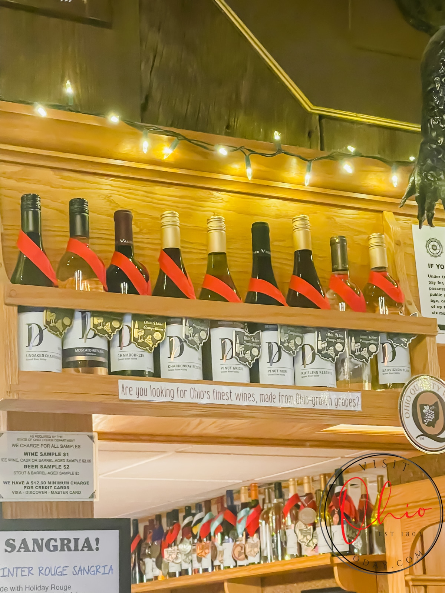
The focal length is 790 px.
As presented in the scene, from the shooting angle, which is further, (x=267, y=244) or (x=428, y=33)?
(x=428, y=33)

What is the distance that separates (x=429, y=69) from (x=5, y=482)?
142 centimetres

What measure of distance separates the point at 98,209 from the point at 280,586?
5.47 feet

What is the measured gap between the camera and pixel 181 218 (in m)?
1.75

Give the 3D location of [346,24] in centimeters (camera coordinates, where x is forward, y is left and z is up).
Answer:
(215, -34, 74)

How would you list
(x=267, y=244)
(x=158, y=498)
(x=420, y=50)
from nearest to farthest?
(x=267, y=244)
(x=420, y=50)
(x=158, y=498)

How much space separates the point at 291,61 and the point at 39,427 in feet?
3.74

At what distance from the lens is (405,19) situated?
2.25 meters

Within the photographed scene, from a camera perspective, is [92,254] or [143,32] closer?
[92,254]

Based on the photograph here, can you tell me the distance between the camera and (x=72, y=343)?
138 cm

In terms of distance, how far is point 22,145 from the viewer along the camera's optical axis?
160 centimetres

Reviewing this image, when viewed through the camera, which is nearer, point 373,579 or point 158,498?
point 373,579

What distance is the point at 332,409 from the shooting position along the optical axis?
1535mm

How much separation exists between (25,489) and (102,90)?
2.92 ft

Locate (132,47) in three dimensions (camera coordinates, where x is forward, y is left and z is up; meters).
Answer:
(1.83, 0.21, 0.58)

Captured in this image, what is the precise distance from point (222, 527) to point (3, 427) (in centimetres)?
158

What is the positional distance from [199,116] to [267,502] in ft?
4.66

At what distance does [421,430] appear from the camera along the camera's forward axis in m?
1.68

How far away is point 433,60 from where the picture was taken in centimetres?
200

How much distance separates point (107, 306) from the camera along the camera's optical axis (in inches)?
54.6

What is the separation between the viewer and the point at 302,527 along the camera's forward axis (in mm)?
2533

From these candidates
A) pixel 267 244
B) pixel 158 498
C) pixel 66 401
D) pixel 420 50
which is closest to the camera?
pixel 66 401

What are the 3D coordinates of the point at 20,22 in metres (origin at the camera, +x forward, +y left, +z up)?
(1.72, 0.44, 0.60)
